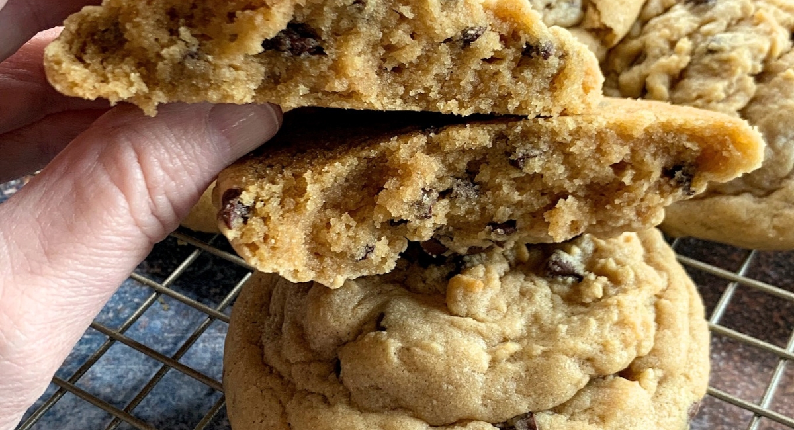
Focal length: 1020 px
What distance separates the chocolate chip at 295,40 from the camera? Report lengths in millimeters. 174 millimeters
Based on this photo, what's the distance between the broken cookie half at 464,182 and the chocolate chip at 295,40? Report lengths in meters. 0.047 meters
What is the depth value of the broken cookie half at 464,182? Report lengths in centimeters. 20.2 centimeters
